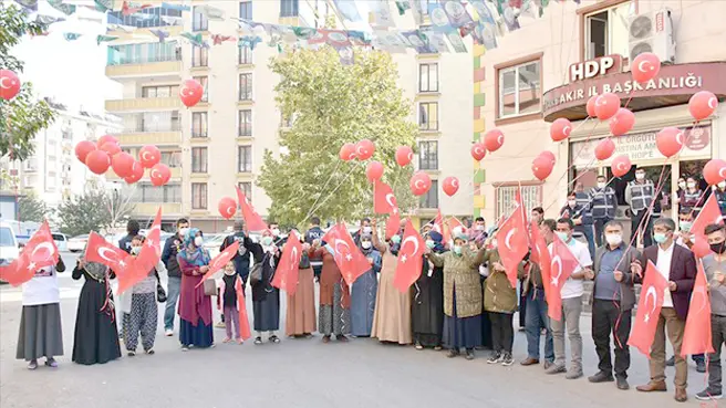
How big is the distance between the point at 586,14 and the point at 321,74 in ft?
37.5

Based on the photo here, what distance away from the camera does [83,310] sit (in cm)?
887

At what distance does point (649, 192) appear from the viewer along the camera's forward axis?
41.7ft

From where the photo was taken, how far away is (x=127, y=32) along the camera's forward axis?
37.6 ft

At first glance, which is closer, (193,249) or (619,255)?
(619,255)

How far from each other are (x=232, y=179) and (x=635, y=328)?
41614 mm

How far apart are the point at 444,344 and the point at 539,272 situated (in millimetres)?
1959

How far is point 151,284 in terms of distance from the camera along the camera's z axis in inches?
379

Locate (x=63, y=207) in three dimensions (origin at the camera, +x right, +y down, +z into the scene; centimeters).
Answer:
(-2265, 25, 5184)

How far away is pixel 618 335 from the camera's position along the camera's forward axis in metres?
7.41

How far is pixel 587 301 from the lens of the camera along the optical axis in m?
12.1

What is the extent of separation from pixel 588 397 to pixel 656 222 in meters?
1.95

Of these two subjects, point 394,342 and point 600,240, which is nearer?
point 394,342

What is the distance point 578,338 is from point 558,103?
29.6 ft

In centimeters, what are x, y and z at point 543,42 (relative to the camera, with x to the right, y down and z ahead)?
(468, -417, 1770)

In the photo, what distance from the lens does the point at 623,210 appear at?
51.2 feet

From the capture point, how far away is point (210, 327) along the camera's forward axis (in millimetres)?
9961

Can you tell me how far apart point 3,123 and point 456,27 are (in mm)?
7740

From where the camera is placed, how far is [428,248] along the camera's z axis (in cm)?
959

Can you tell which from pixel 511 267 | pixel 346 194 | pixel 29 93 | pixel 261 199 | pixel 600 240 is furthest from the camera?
pixel 261 199

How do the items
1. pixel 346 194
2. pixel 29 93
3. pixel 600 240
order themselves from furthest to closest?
pixel 346 194, pixel 600 240, pixel 29 93

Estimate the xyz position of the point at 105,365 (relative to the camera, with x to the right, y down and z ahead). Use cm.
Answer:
(-330, 207, 878)
